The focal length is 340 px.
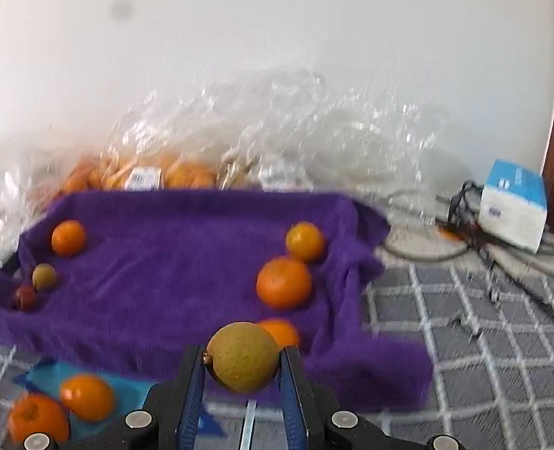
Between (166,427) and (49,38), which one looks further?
(49,38)

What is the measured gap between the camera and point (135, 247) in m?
0.33

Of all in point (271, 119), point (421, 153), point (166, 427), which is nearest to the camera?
point (166, 427)

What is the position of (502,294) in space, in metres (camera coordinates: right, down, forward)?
(0.220, 0.057, 0.268)

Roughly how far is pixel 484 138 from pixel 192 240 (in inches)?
17.92

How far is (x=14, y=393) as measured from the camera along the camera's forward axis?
175mm

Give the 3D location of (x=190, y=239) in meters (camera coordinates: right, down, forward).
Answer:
(-0.087, 0.014, 0.335)

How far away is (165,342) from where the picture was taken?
18.7cm

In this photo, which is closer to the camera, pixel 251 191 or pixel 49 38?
pixel 251 191

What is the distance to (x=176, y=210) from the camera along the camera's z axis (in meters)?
0.36

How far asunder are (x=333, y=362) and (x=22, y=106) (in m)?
0.67

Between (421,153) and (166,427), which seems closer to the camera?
(166,427)

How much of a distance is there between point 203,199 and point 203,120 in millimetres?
140

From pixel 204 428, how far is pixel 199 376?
0.11 metres

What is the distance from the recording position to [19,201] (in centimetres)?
35.8

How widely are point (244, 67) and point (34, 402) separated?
45.3cm

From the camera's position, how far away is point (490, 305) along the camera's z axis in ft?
0.84

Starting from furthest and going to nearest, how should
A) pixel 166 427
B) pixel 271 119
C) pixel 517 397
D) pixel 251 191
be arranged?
pixel 271 119
pixel 251 191
pixel 517 397
pixel 166 427

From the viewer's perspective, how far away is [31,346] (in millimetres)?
203

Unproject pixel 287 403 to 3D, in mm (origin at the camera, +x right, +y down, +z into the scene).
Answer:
(4, 52, 90)

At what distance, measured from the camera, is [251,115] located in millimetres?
431

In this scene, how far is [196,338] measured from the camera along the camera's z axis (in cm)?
22.9

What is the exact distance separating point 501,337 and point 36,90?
73.9 cm
